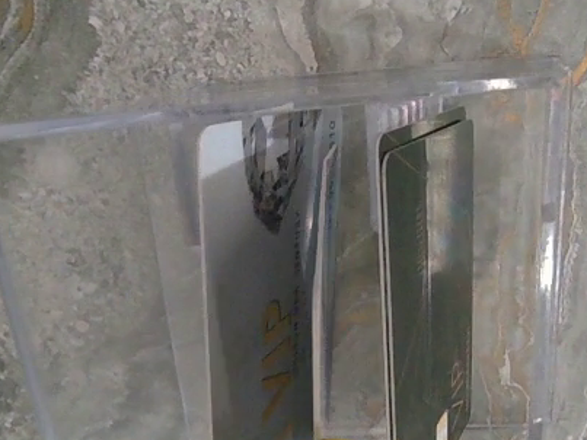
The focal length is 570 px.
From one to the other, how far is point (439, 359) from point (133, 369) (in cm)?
9.4

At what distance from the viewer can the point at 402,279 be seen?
0.374ft

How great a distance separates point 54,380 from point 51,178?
65 mm

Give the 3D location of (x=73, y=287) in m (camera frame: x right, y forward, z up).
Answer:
(-0.065, 0.169, -0.020)

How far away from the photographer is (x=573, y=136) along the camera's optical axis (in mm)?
146

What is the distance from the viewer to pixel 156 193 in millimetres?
159

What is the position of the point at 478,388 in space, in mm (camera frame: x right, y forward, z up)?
(55, 166, -50)

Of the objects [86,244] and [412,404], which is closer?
[412,404]

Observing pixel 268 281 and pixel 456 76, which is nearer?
pixel 268 281

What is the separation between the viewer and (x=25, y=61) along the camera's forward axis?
153 millimetres

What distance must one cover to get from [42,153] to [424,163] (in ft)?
0.342

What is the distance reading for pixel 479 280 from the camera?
0.515 ft

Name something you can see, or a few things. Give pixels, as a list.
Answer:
- clear stand [82,290]

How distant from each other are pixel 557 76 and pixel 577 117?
12 millimetres

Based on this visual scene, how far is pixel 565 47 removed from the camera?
0.461 ft

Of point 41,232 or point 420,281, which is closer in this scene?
point 420,281

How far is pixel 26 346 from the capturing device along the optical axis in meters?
0.176

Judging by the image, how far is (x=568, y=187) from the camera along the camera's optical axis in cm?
14.9
